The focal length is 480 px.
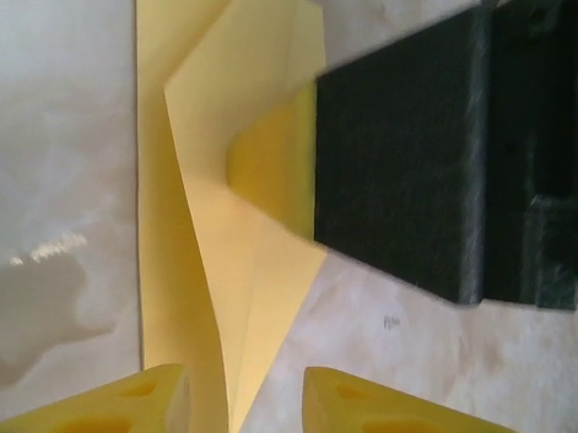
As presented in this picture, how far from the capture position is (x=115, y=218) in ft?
0.424

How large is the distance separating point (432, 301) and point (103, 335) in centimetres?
18.2

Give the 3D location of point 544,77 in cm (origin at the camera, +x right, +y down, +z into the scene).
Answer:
(4.3, -2.3, 8.5)

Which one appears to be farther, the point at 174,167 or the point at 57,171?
the point at 174,167

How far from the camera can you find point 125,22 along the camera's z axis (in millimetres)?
138

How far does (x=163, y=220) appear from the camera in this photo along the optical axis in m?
0.141

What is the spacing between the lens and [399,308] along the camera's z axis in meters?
0.233

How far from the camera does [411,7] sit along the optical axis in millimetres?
276

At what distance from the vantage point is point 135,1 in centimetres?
14.0

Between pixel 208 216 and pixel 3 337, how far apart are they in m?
0.068

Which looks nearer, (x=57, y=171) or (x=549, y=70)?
(x=549, y=70)

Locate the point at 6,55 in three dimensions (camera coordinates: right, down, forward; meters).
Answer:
(-0.069, -0.039, 0.111)

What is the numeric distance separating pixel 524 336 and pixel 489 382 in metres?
0.071

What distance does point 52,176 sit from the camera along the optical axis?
11.7 cm

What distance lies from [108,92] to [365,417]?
0.352ft

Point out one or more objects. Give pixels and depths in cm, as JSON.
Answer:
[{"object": "paper", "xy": [210, 172], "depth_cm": 15.6}]

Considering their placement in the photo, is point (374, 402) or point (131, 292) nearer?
point (374, 402)

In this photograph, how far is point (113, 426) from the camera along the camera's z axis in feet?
0.226
